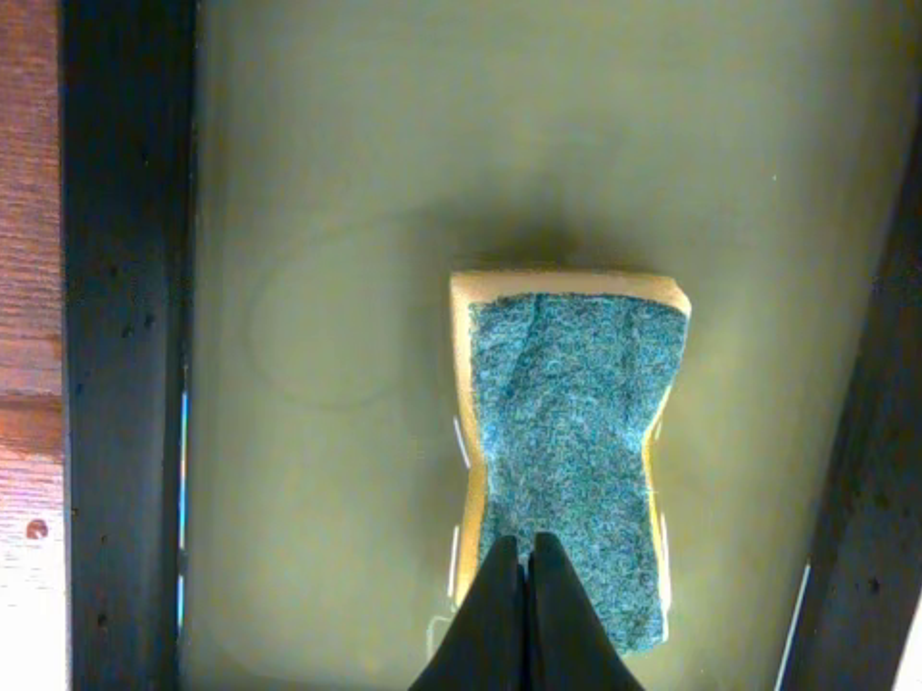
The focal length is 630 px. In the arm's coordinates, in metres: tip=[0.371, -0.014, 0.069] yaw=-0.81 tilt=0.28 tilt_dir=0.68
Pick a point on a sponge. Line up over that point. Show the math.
Sponge: at (565, 336)
Going straight down, the gripper lands at: (523, 454)
Error right in the picture ≈ 0.009 m
Error up in the picture ≈ 0.028 m
Picture right, in the arm's axes = (cos(yaw), sin(yaw)) = (cos(-0.81), sin(-0.81)) = (0.689, -0.724)
Picture up, in the arm's axes = (-sin(yaw), cos(yaw)) = (0.724, 0.689)
Move = error right · picture right + error up · picture up = 0.009 · (0.689, -0.724) + 0.028 · (0.724, 0.689) = (0.026, 0.013) m
New position = tip + move = (0.371, -0.014) + (0.026, 0.013) = (0.397, -0.001) m
Length of the move = √(0.026² + 0.013²) = 0.029 m
Lined up before moving (within 0.02 m)? 0.029 ≥ 0.02, so no
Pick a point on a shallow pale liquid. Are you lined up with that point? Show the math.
Shallow pale liquid: at (665, 137)
Going straight down, the gripper lands at: (523, 454)
Error right in the picture ≈ 0.035 m
Error up in the picture ≈ 0.074 m
Picture right, in the arm's axes = (cos(yaw), sin(yaw)) = (cos(-0.81), sin(-0.81)) = (0.689, -0.724)
Picture up, in the arm's axes = (-sin(yaw), cos(yaw)) = (0.724, 0.689)
Move = error right · picture right + error up · picture up = 0.035 · (0.689, -0.724) + 0.074 · (0.724, 0.689) = (0.078, 0.026) m
New position = tip + move = (0.371, -0.014) + (0.078, 0.026) = (0.449, 0.012) m
Length of the move = √(0.078² + 0.026²) = 0.082 m
Lined up (within 0.02 m)? 0.082 ≥ 0.02, so no
